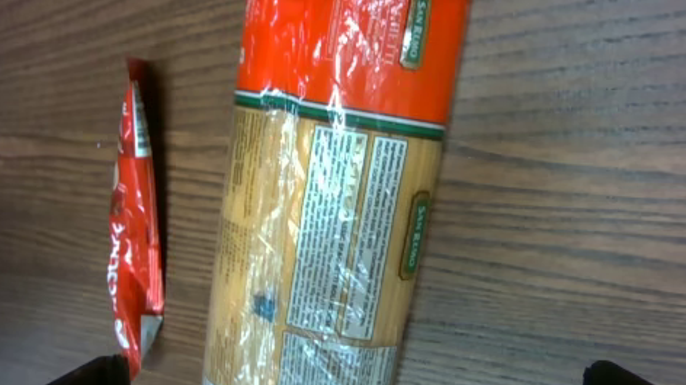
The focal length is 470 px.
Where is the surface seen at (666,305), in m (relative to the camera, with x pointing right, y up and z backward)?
(0.115, -0.040, -0.161)

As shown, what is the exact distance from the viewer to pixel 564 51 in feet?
0.543

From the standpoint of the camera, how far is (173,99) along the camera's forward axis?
225mm

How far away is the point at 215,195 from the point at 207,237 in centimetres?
2.1

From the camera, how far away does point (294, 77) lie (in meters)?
0.161

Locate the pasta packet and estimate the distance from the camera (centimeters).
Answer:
(332,241), 16.6 centimeters

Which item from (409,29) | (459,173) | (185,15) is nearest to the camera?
(409,29)

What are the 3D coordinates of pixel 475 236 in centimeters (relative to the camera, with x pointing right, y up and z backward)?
(5.2, -1.7, -18.2)

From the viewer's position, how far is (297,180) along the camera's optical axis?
6.50 inches

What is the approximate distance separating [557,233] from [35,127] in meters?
0.263

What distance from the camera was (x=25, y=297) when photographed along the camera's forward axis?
0.273m

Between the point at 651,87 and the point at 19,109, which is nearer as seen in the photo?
the point at 651,87

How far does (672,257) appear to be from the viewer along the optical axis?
0.159 metres

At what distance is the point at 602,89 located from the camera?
6.40 inches

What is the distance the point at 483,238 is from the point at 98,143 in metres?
0.194

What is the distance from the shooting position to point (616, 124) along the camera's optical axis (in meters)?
0.162

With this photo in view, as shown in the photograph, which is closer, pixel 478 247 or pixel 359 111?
pixel 359 111

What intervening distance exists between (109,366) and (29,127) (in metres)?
0.222
